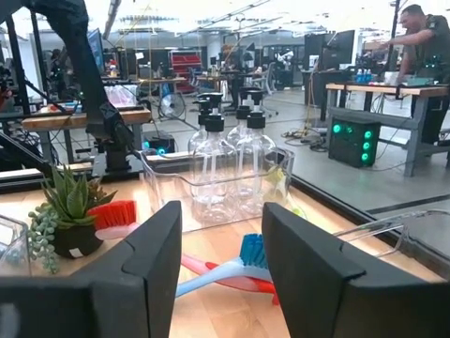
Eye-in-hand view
Is the end effector's horizontal position to the left of the red-tipped brush located at (114, 222)? no
Relative to the red-tipped brush located at (114, 222), how far left/right, up/down and forward/back is the blue brush located at (247, 266), using the camera's directions? Use inches. Roughly is fine. 6 inches right, 2 inches down, 2 inches back
